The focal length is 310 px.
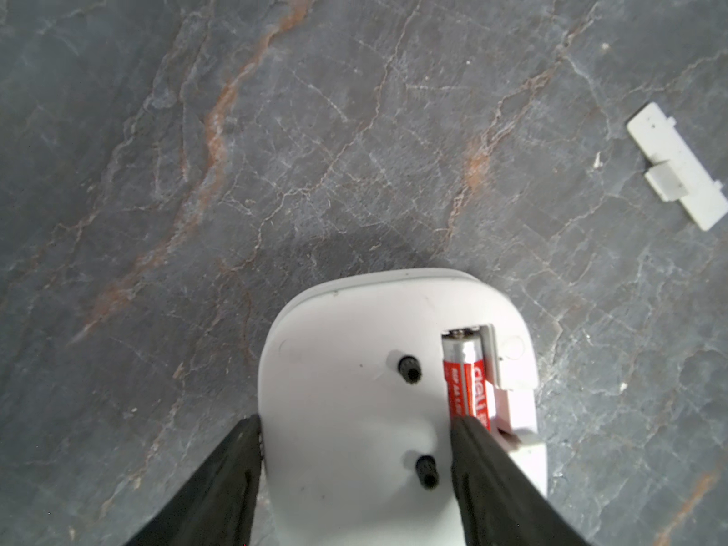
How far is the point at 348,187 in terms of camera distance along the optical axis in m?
0.131

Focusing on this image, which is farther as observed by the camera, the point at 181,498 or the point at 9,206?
the point at 9,206

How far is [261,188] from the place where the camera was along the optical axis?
128mm

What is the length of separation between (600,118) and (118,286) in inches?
8.65

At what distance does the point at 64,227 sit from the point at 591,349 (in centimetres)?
23.2

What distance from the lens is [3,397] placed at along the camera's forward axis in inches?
4.80

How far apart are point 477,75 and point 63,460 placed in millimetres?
234

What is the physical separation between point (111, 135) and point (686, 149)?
0.820ft

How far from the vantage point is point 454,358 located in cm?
9.4

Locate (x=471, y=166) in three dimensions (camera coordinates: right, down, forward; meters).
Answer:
(0.047, -0.044, 0.134)

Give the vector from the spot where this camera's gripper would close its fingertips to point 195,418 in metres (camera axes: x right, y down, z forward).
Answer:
(-0.068, 0.010, 0.032)

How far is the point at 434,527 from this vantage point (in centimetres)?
9.1

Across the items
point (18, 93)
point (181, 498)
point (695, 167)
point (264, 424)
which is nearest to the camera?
point (181, 498)

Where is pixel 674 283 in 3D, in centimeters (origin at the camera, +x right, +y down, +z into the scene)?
(13.9, 0.4, 14.3)

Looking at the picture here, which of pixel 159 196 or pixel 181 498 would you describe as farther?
pixel 159 196

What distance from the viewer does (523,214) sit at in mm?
137

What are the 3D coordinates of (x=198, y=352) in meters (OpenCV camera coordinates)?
(-0.071, 0.032, 0.127)

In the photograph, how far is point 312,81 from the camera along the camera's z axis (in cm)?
12.8

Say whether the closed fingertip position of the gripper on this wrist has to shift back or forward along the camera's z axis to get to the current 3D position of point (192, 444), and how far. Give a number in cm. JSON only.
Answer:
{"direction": "forward", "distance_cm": 3.2}

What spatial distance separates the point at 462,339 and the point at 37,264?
0.558ft

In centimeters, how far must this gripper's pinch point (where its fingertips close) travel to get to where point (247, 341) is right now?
6.0

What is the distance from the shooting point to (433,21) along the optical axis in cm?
13.2

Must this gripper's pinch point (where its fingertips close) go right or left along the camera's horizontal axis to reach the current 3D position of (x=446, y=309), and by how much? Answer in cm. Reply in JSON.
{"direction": "right", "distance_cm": 2.9}

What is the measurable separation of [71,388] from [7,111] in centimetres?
11.1

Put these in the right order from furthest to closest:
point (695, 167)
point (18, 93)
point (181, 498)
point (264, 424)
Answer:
point (695, 167)
point (18, 93)
point (264, 424)
point (181, 498)

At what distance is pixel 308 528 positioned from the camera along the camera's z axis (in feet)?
0.287
